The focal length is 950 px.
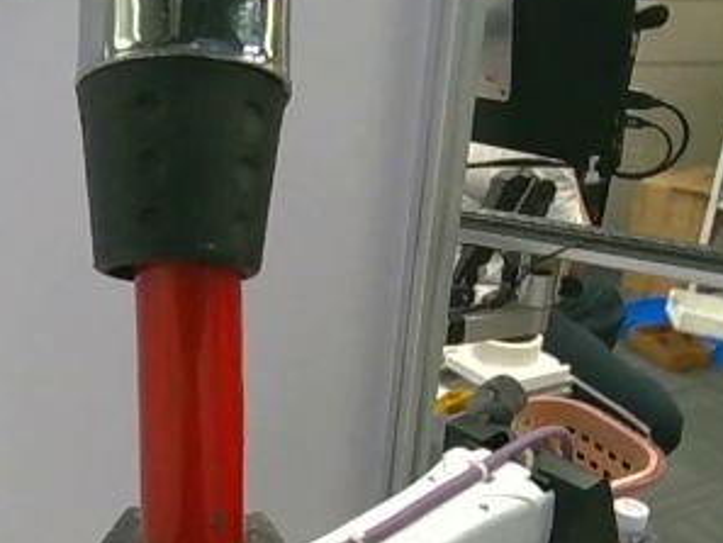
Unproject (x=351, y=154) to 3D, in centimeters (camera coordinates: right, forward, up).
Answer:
(-1.0, 75.0, 8.7)

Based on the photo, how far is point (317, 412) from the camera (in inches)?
31.94

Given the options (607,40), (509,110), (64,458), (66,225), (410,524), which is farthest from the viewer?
(509,110)

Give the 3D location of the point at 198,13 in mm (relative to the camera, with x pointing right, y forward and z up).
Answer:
(-17, 100, 26)

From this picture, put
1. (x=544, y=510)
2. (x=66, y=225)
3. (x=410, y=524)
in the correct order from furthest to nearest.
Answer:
1. (x=66, y=225)
2. (x=544, y=510)
3. (x=410, y=524)

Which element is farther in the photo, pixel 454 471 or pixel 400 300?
pixel 400 300

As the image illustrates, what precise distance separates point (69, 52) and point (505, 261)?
1.788ft

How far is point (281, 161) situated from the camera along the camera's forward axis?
71.7 centimetres

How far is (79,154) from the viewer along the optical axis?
0.626 metres

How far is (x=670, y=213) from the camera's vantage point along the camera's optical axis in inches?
156.10

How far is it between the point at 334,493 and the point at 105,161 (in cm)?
78.1

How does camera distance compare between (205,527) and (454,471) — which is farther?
(454,471)

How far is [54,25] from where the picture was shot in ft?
1.948

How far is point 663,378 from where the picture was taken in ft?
11.371

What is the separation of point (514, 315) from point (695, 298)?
2.855 m

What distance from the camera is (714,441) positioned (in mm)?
3014

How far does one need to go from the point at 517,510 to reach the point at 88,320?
34.0cm

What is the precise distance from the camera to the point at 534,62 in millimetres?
858

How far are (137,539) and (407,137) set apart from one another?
0.676 meters

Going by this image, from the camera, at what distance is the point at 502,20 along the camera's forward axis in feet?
2.822

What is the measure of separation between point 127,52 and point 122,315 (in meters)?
0.600

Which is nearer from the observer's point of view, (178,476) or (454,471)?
(178,476)

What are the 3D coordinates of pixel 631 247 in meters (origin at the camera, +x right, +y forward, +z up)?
(0.246, 0.933, 0.019)
